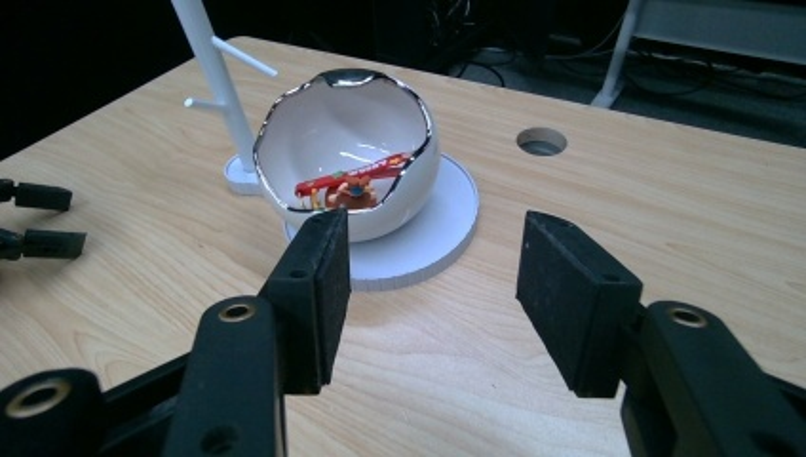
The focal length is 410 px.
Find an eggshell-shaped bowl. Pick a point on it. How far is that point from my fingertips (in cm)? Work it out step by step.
Where the fingertips would meet: at (434, 252), depth ≈ 11.2 cm
Eggshell-shaped bowl: at (348, 124), depth ≈ 35.9 cm
Ahead = object depth - fingertip depth = 35.9 - 11.2 = 24.7 cm
Right of the fingertips ≈ -5.5 cm
Down from the fingertips ≈ -9.6 cm
Straight-line distance = √(ahead² + right² + down²) = √(24.7² + (-5.5)² + (-9.6)²) = 27.1 cm
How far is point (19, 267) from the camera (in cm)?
36.3
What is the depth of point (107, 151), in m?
0.479
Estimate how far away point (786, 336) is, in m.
0.262
